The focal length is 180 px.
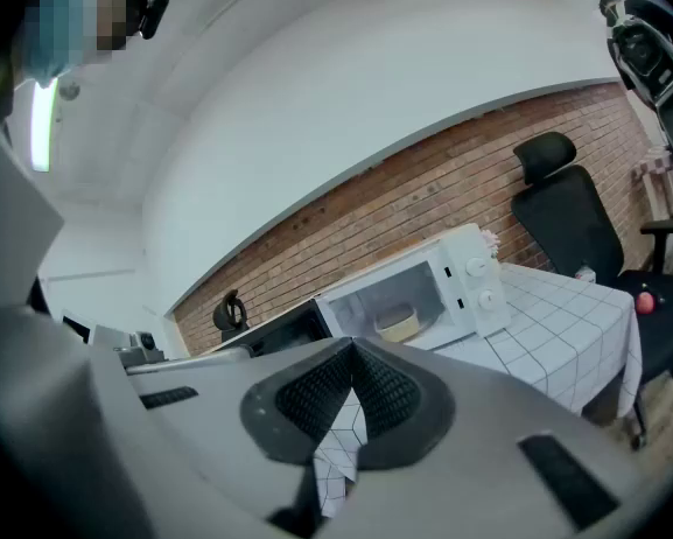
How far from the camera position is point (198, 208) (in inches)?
42.94

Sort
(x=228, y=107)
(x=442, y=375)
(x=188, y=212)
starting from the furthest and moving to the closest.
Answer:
(x=188, y=212)
(x=228, y=107)
(x=442, y=375)

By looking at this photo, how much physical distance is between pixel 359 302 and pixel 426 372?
64.4cm

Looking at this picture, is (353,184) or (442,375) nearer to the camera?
(442,375)

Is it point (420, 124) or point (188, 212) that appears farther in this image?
point (188, 212)

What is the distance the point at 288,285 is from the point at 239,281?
0.491 meters

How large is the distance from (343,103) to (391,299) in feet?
3.041

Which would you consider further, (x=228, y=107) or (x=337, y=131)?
(x=228, y=107)

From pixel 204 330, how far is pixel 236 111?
207.6 cm

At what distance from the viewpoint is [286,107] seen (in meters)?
0.728

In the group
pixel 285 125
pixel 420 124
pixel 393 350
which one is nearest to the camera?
pixel 393 350

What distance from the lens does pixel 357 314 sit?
0.679 m

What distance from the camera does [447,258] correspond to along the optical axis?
1.088ft

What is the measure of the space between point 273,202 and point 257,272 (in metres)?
0.549

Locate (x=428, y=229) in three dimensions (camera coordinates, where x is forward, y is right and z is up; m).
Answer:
(0.737, 0.425, 0.183)

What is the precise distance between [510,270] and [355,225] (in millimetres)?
727

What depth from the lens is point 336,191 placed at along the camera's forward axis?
0.885m

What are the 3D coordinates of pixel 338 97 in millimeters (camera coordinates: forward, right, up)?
(639, -5, 837)

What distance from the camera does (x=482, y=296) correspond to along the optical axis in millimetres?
293

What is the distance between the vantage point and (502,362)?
23.2 cm

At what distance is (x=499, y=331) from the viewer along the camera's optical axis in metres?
0.298

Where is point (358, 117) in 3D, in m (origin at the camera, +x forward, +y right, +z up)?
(0.632, 0.089, 0.688)

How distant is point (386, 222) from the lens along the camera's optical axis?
0.810m
